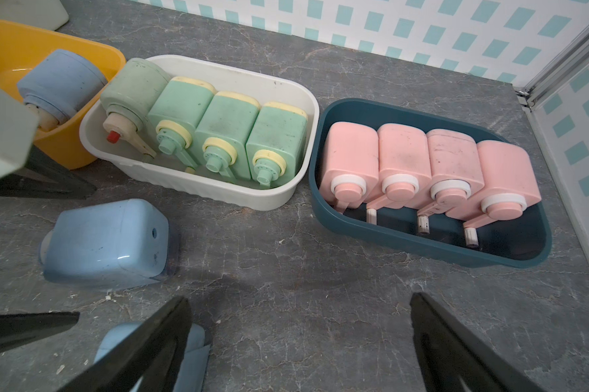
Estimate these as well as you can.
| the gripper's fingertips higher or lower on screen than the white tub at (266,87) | lower |
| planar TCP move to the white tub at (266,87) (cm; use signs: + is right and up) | -4.6, +6.4 |
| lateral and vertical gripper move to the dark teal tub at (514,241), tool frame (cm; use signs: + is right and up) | +23.4, -7.1 |
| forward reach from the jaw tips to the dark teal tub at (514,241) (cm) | 13.1 |
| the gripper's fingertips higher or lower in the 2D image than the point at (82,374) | higher |
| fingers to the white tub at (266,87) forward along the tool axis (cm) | 26.8 |
